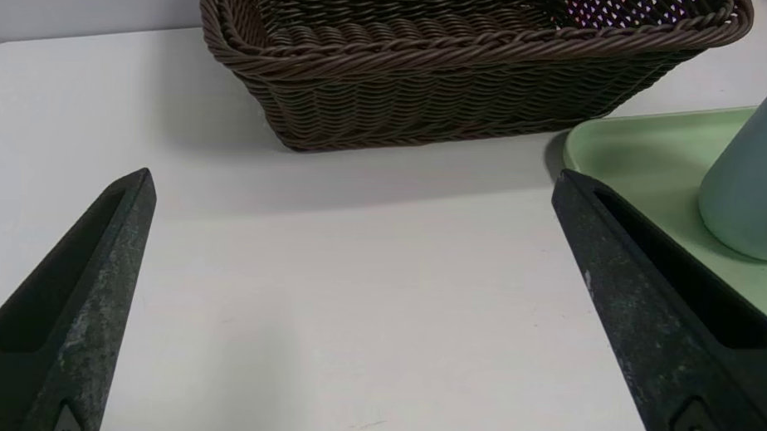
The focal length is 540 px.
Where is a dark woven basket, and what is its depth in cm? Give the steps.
Location: (444, 95)
Opposite edges: (202, 27), (751, 27)
Apparent size = 751 - 202 = 549 px
Physical size ~ 28.1 cm
Depth = focal length * physical size / apparent size = 540 * 28.1 / 549 = 27.6 cm
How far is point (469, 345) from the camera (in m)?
0.269
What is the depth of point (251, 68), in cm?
25.7
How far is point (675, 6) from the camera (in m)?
0.318
